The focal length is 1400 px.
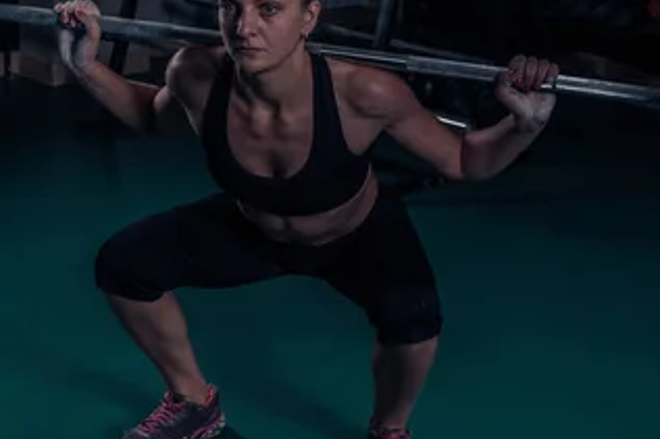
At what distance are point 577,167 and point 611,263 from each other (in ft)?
2.74

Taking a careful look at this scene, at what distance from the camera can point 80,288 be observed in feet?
9.35

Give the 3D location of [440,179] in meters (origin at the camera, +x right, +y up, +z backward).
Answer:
(0.28, 0.10, -3.58)

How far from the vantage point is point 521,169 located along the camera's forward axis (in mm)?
3914

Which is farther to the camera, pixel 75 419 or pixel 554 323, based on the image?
pixel 554 323

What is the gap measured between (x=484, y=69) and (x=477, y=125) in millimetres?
2137

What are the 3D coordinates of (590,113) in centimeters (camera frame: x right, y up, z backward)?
(86, 35, -464)

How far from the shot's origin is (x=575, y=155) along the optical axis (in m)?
4.10

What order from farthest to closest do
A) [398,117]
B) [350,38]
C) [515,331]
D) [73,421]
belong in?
1. [350,38]
2. [515,331]
3. [73,421]
4. [398,117]

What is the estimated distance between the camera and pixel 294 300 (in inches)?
113

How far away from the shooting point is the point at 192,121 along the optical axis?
6.70 ft

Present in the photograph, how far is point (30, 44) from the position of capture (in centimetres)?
454

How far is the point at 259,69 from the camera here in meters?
1.84

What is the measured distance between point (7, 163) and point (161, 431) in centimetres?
165

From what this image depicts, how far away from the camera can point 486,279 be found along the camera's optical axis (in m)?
3.03

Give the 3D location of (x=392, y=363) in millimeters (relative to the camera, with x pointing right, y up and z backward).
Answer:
(93, -214, -2083)

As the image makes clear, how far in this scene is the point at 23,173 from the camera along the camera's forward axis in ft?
11.7

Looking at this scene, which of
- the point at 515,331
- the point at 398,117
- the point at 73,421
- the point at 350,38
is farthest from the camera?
the point at 350,38

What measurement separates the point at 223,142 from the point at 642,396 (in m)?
0.97

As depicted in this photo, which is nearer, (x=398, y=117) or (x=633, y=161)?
(x=398, y=117)

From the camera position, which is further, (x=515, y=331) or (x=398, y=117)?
(x=515, y=331)

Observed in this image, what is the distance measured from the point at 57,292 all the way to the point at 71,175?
0.81 meters

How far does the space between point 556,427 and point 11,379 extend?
37.1 inches
